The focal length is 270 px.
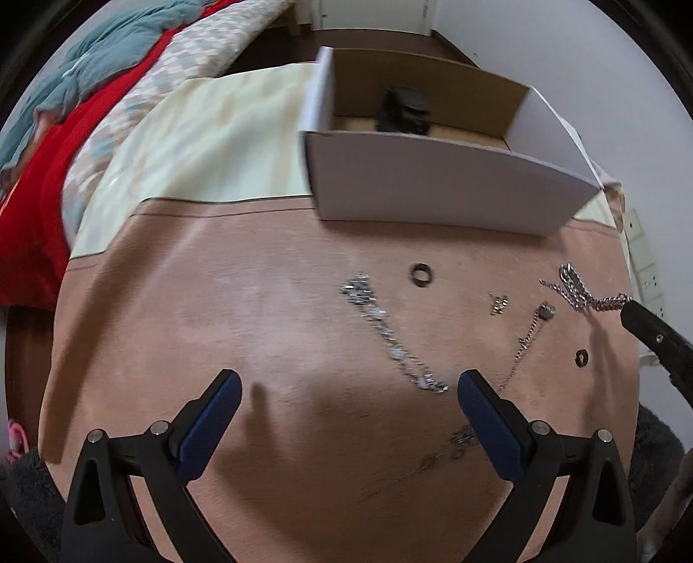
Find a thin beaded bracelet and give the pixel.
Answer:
(390, 338)

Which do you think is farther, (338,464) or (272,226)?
(272,226)

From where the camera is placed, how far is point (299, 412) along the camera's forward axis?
0.419ft

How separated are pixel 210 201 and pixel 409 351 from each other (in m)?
0.17

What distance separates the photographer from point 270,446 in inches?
4.75

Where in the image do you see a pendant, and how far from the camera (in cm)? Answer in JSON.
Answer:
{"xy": [530, 333], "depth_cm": 14.2}

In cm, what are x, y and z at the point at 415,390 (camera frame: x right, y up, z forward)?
(3.6, -5.2, 13.2)

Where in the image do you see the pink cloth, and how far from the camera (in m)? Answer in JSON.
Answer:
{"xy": [217, 303], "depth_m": 0.144}

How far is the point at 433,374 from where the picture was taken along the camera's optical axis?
13.5 cm

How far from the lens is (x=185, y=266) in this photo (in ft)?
0.49

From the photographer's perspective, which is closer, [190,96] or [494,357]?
[494,357]

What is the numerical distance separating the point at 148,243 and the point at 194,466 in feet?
0.49

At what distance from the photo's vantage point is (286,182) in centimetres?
17.2

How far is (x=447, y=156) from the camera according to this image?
0.10 m

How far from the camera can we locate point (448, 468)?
11.7cm

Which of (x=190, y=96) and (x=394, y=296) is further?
(x=190, y=96)

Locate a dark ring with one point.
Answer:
(422, 274)

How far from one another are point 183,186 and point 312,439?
0.599 ft

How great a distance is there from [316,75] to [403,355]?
0.17 meters

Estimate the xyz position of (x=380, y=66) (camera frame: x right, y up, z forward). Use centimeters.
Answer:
(2.4, 17.3, 14.6)

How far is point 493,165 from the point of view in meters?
0.10
